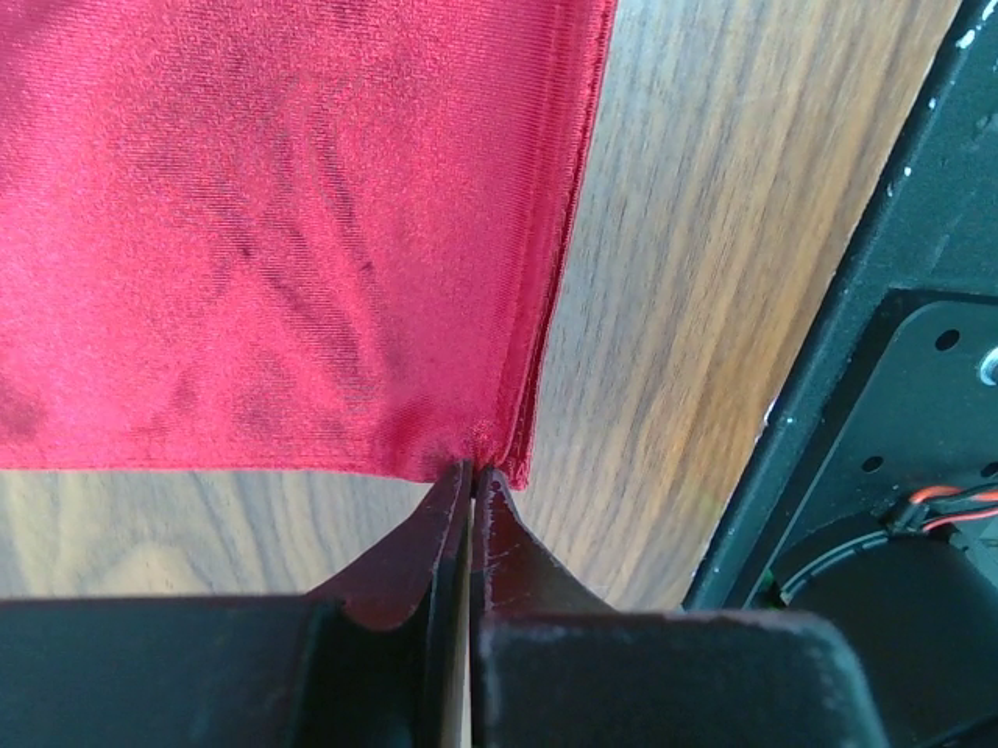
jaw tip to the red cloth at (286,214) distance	2.9 inches
